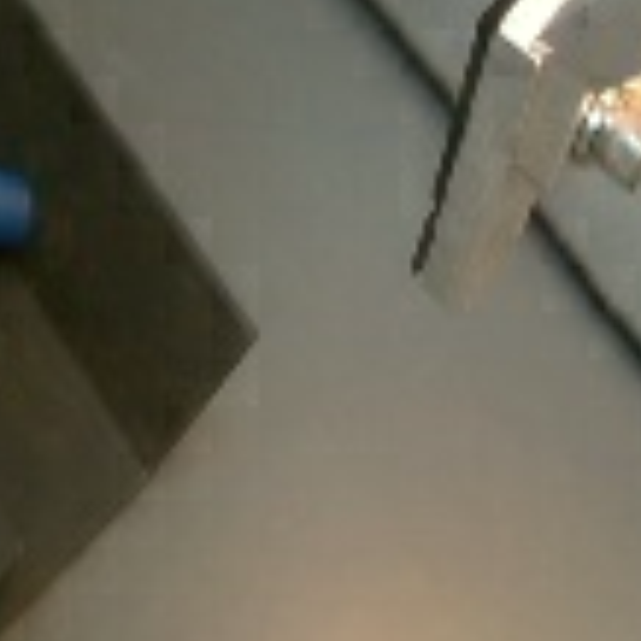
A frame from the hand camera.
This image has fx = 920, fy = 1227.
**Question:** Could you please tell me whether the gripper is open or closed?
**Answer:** It's not clear from this view.

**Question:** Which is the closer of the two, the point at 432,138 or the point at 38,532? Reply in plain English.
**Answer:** The point at 38,532 is closest.

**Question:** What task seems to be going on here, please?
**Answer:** No particular task is clear, as the gripper part in view just appears to be above a plain grey surface.

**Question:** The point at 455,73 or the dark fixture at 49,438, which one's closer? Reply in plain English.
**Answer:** Looks like the dark fixture at 49,438.

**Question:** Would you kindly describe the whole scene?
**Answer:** The blurry close-up shows a plain grey surface with a dark, angular object on the left and a small rounded blue item at the left edge. A pale, metallic-looking part with a dark edge reaches in from the upper right, near a shiny fitting. A dark line crosses the surface diagonally behind that part, and a warm glow shows near the bottom.

